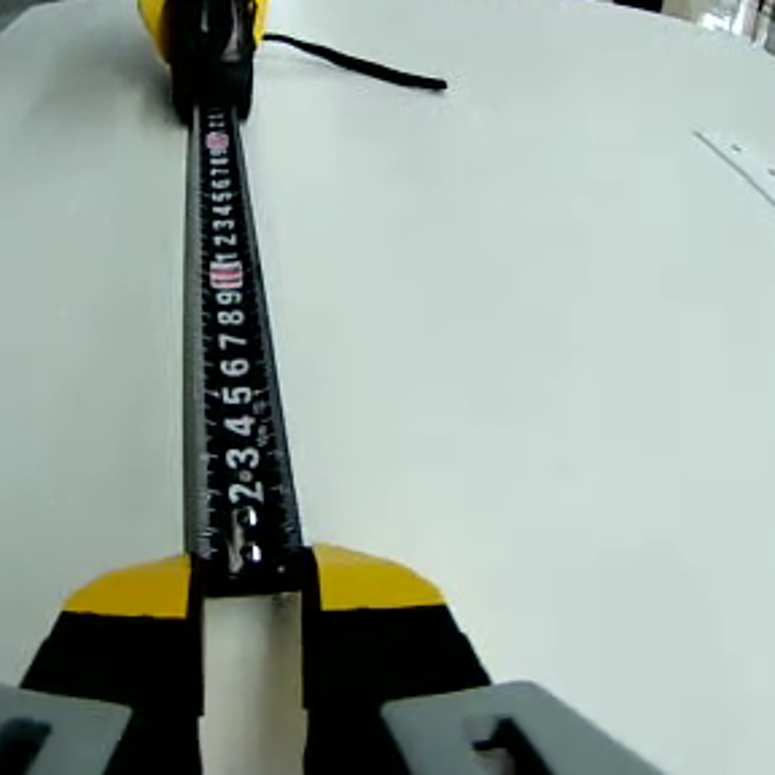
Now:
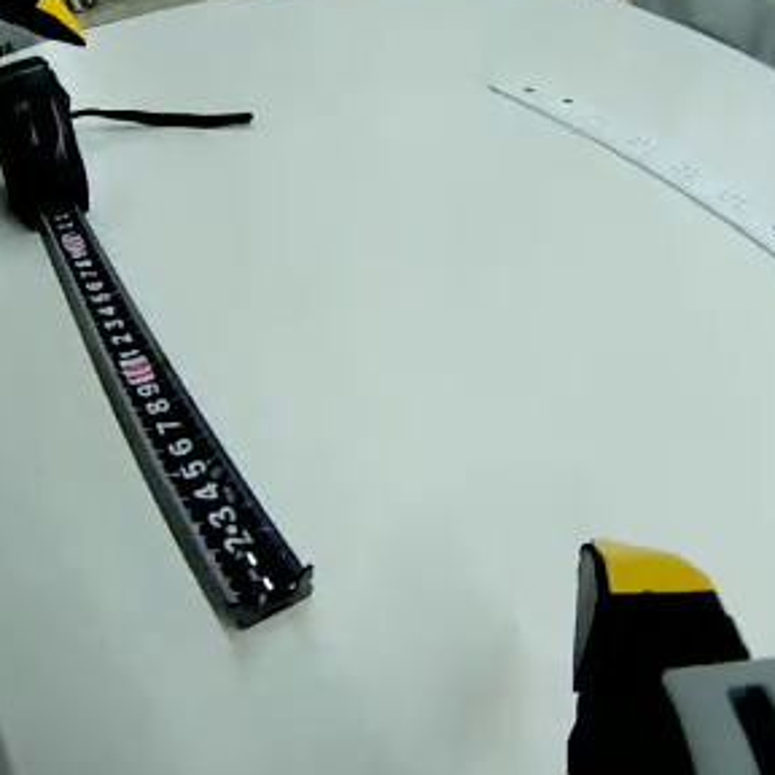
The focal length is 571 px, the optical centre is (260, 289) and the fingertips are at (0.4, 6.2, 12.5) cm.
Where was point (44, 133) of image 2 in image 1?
[217, 25]
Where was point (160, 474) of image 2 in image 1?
[197, 390]
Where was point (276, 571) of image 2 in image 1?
[271, 542]
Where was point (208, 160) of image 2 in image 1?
[387, 114]
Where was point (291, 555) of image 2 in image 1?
[297, 530]
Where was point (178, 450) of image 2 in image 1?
[231, 370]
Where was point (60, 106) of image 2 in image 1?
[242, 6]
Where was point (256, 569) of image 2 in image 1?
[250, 531]
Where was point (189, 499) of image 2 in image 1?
[216, 425]
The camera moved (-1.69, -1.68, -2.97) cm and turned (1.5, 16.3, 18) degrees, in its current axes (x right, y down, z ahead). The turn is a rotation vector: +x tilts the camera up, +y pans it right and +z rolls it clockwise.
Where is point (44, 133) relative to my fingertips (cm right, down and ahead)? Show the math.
In image 1: (217, 25)
Lens distortion: too large to triangulate
Estimated depth ≈ 28.1 cm
Right of the camera ≈ -11.5 cm
Down from the camera ≈ -8.3 cm
Offset = (right, down, depth) - fingertips = (-11.5, -8.3, 28.1) - (0.4, 6.2, 12.5) = (-11.9, -14.5, 15.6) cm
Between the fingers? no
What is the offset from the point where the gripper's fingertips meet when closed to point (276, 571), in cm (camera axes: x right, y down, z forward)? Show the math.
In image 1: (271, 542)
Lens distortion: noticeable, but triangulation still works here
Corrected for the turn = (271, 542) rotated by (-1.5, -16.3, -18) degrees = (191, 573)
Parallax in x = 191 - 276 = -85 px
Pixels from centre = 191 - 260 = -69 px
Depth = (focal length · move right - pixels from centre · move ahead) / parallax = (571 · (-1.69) - (-69) · (-2.97)) / (-85) = (-964.99 - 204.93) / (-85) = -1169.92 / (-85) = 13.8 cm
Right of the camera ≈ 0.4 cm
Down from the camera ≈ 7.5 cm
Offset = (right, down, depth) - fingertips = (0.4, 7.5, 13.8) - (0.4, 6.2, 12.5) = (0.0, 1.3, 1.3) cm
Between the fingers? maybe
